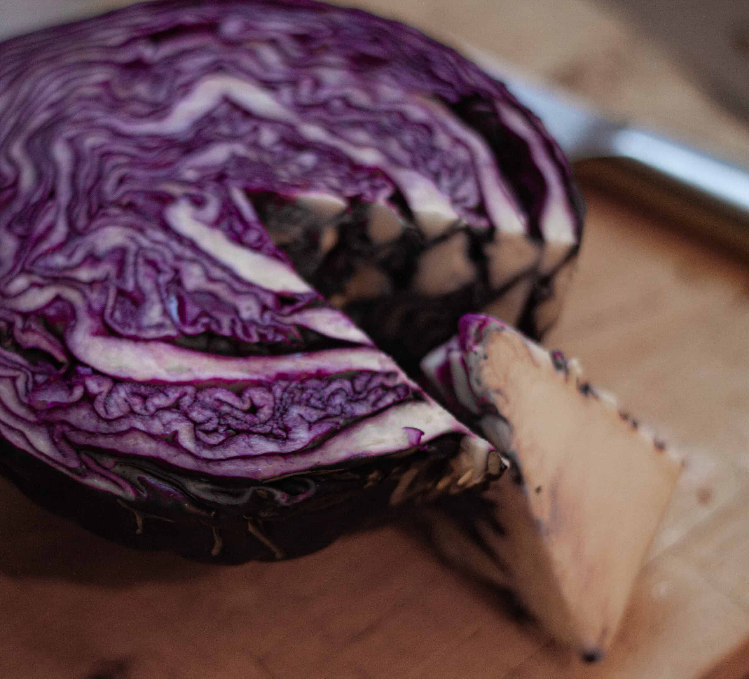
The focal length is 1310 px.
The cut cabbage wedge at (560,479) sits 300 millimeters from the camera.
